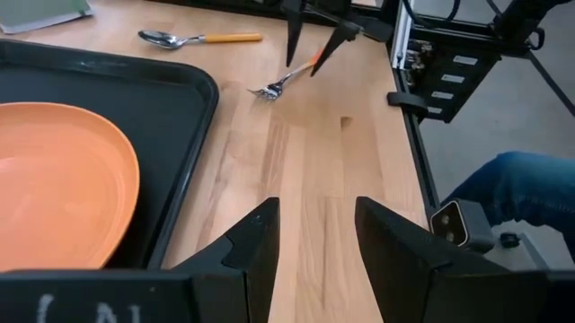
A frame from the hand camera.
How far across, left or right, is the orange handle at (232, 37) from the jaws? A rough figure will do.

4 in left

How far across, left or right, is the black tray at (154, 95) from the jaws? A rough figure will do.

7 in left

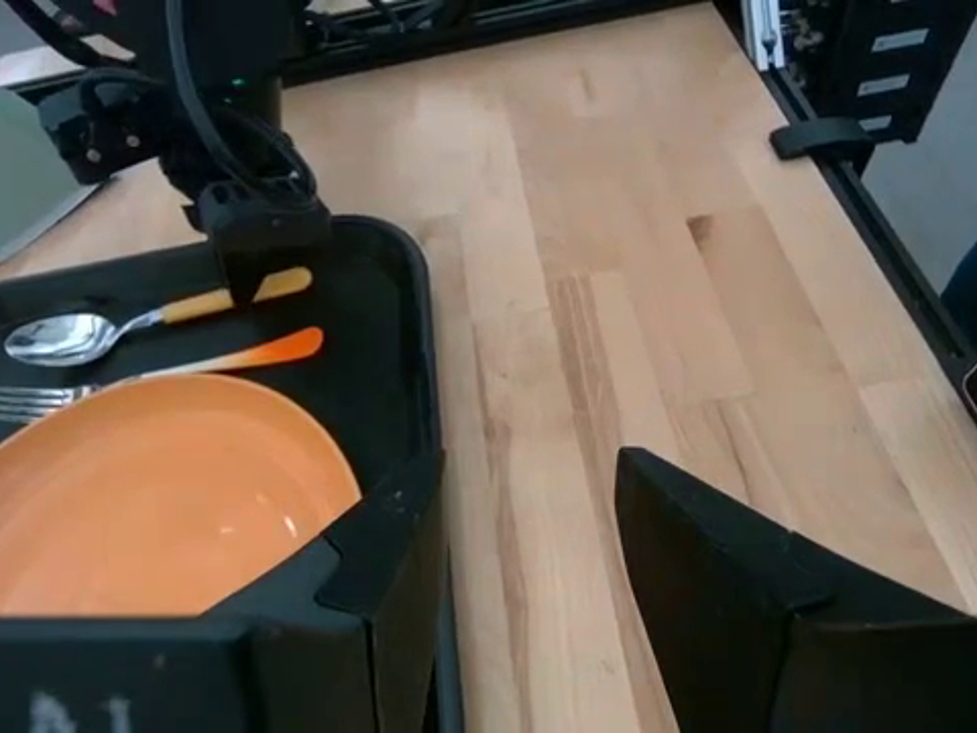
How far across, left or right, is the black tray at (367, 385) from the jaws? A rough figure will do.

3 in left

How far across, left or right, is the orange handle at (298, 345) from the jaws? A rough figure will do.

5 in left

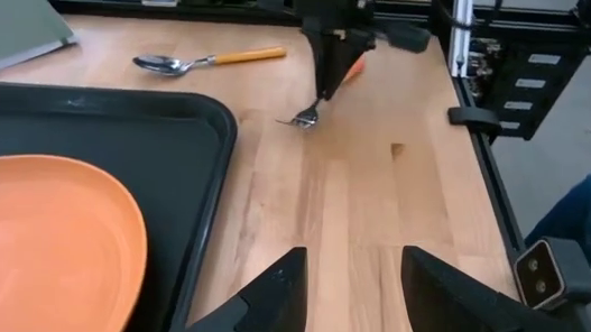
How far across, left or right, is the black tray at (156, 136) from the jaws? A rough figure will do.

7 in left

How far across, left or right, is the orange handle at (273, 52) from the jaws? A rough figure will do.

3 in left

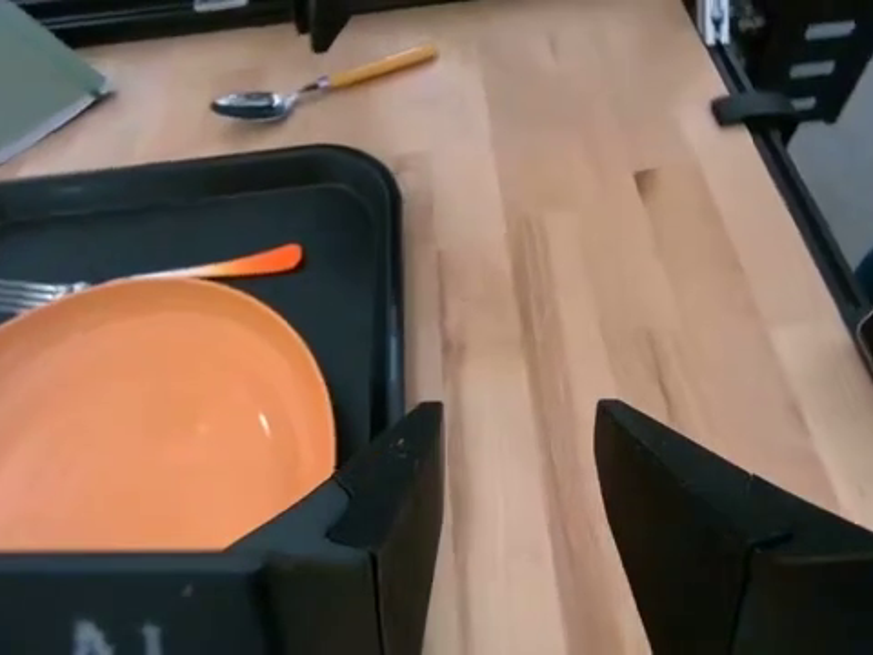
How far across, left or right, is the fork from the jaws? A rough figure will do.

12 in left

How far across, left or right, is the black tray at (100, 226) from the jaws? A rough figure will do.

11 in left

